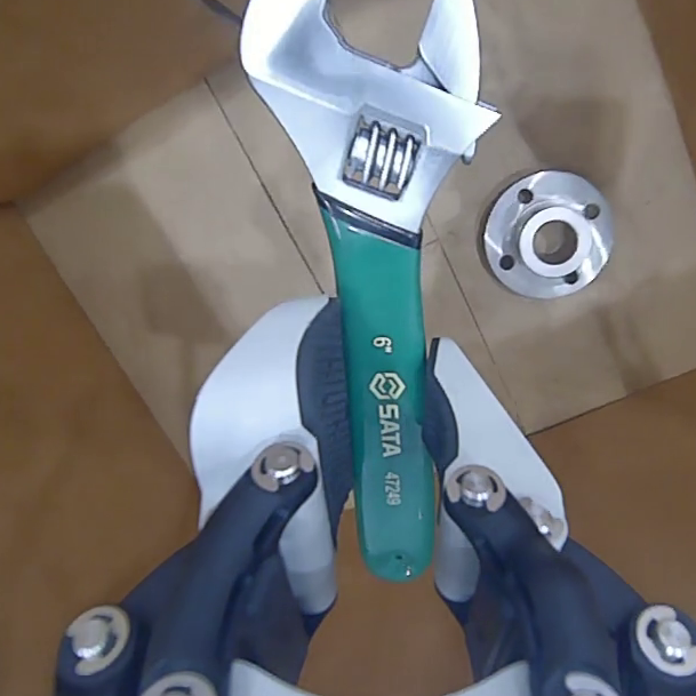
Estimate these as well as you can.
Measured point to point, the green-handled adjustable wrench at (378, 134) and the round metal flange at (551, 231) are 17.0 cm apart.
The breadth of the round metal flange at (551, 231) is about 5.9 cm.
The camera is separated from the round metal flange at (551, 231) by 25.2 cm.
